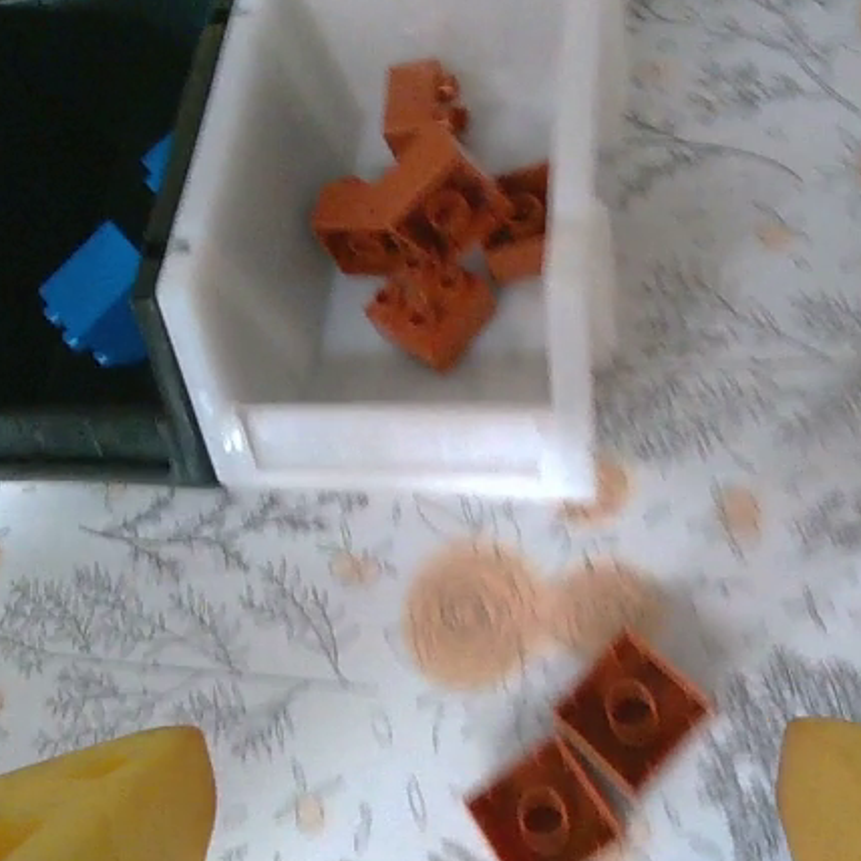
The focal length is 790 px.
Side of the brown lego at (542, 815) the gripper is on (as seen in the image): left
The correct sideways move for the gripper to avoid the reddish-brown lego at (630, 711) is to the left.
